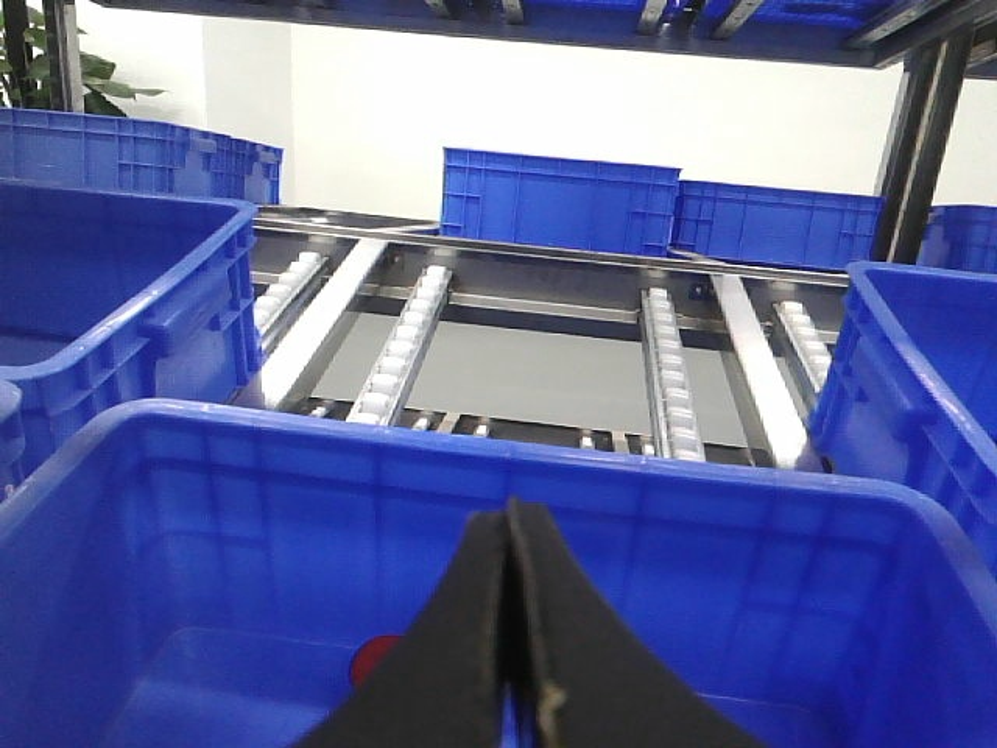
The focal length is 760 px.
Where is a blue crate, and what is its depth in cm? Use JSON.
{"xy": [597, 206], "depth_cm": 124.7}
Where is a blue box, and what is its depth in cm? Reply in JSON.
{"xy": [172, 271], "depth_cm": 54.1}
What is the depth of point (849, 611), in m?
0.402
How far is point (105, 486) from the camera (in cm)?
38.1
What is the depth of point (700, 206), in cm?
149.1
